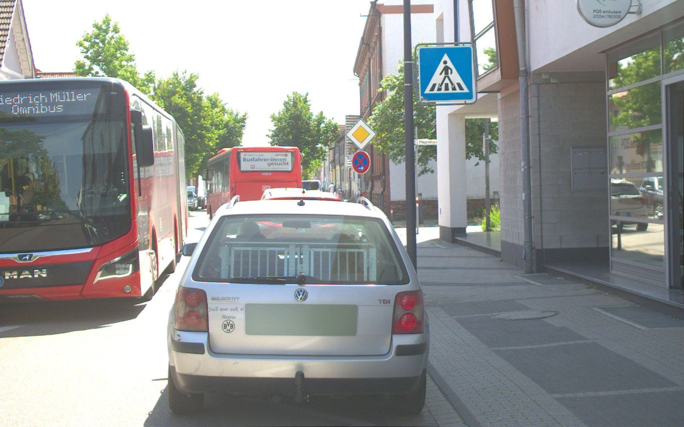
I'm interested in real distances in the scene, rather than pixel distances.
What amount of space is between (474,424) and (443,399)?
1020mm

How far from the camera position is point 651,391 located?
8827mm

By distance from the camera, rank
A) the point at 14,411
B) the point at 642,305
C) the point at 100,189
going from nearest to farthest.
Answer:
1. the point at 14,411
2. the point at 642,305
3. the point at 100,189

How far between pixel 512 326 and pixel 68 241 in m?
5.29

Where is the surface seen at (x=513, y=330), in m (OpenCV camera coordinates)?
(1.83, 1.27, 12.84)

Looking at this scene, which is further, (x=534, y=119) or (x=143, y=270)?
(x=534, y=119)

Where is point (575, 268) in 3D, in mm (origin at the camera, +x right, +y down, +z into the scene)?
(3601, 910, 18669)

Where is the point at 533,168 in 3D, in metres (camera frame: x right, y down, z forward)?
(3.08, -0.65, 19.39)

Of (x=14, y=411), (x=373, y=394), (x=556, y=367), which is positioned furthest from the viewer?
(x=556, y=367)

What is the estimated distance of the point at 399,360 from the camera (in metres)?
7.37

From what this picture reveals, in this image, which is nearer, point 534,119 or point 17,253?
point 17,253

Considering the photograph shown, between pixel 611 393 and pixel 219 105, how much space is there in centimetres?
7035

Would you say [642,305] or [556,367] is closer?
[556,367]

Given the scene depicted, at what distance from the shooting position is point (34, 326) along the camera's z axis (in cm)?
1409

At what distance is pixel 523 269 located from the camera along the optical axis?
20750mm

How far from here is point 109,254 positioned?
14.5 m

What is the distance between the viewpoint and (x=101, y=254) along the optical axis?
1446cm

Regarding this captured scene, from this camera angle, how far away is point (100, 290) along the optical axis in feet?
47.3

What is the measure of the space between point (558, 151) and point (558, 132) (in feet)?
1.02

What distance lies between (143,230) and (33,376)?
14.6 ft

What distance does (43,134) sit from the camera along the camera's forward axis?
48.0 feet

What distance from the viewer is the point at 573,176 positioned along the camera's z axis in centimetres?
1938

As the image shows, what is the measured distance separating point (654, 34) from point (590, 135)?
5.08 metres
